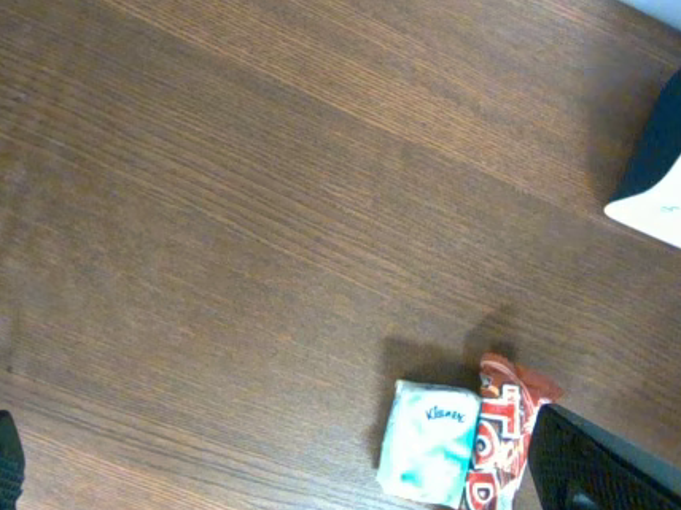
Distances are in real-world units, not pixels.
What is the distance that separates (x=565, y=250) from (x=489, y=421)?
0.442 feet

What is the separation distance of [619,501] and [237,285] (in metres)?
0.290

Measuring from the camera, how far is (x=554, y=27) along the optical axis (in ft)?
1.241

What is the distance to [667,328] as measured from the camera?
0.404m

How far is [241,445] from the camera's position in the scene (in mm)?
349

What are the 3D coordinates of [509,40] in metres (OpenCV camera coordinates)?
(0.116, -0.149, 0.373)

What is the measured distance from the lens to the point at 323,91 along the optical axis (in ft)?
1.149

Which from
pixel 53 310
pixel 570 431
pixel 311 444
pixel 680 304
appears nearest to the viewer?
pixel 570 431

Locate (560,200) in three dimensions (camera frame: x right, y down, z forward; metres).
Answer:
(0.154, -0.038, 0.385)

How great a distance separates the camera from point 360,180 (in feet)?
1.173

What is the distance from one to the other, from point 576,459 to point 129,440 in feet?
1.054

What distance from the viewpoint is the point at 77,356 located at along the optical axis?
1.070ft

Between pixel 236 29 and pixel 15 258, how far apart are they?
21.1cm

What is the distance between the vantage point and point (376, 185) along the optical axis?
0.360 metres

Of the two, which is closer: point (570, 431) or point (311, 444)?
point (570, 431)

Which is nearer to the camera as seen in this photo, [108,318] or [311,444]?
[108,318]

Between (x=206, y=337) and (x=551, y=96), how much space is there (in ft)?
0.962

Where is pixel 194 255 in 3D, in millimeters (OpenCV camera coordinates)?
(-98, 0, 338)

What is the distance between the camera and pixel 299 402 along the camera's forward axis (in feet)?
1.167

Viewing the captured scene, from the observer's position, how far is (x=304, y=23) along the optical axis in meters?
0.346

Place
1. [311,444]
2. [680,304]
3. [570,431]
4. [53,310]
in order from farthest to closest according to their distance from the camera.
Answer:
[680,304], [311,444], [53,310], [570,431]

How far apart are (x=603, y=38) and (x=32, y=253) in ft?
1.380

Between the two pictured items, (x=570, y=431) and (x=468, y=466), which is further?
(x=468, y=466)
